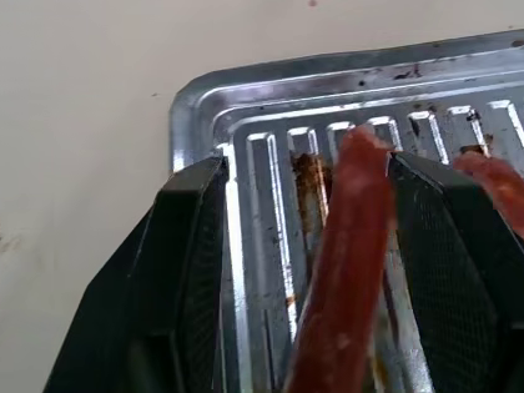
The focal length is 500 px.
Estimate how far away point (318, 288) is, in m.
0.118
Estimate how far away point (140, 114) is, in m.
0.164
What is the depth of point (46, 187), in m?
0.152
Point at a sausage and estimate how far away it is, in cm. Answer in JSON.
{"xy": [322, 388], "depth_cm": 10.5}
